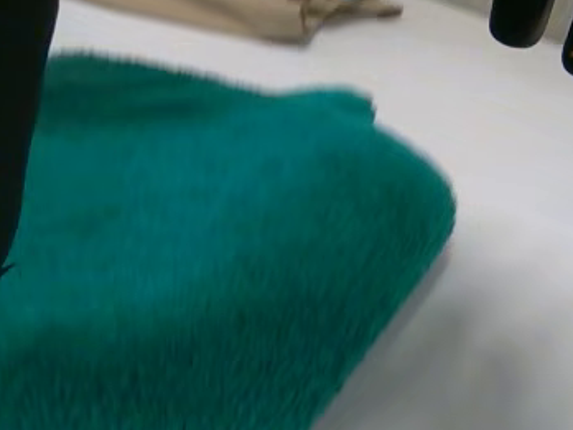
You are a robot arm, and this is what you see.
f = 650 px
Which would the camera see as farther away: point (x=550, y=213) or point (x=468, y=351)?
point (x=550, y=213)
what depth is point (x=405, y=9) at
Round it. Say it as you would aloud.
sixty-four centimetres
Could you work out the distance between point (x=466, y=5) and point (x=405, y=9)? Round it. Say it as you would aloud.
ten centimetres
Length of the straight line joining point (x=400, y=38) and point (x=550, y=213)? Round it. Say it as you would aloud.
twenty-seven centimetres
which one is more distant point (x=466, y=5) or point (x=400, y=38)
point (x=466, y=5)
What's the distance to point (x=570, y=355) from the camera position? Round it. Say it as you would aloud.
twenty-three centimetres
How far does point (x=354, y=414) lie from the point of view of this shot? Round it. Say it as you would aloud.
nineteen centimetres
